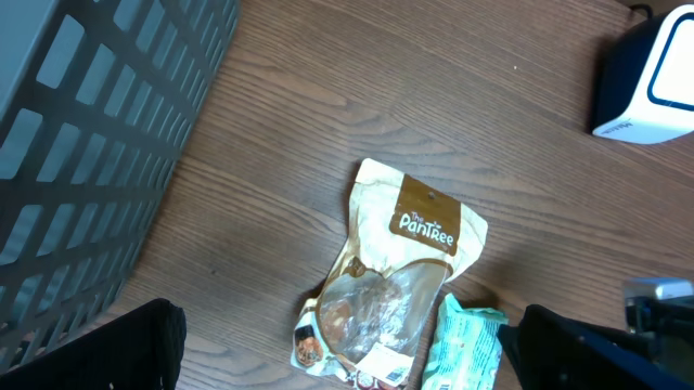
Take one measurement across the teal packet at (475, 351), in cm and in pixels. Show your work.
Actual span ≈ 7.2 cm
Endpoints: (434, 341), (500, 357)
Apparent span = √((500 - 434)² + (357 - 341)²) = 68 px
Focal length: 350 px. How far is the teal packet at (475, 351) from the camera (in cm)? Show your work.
Distance = focal length × actual span / apparent span = 350 × 7.2 / 68 = 37.1 cm
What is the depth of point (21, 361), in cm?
19.5
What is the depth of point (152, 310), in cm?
8.6
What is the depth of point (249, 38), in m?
0.365
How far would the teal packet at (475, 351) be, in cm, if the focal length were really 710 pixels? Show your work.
Distance = focal length × actual span / apparent span = 710 × 7.2 / 68 = 75.2 cm
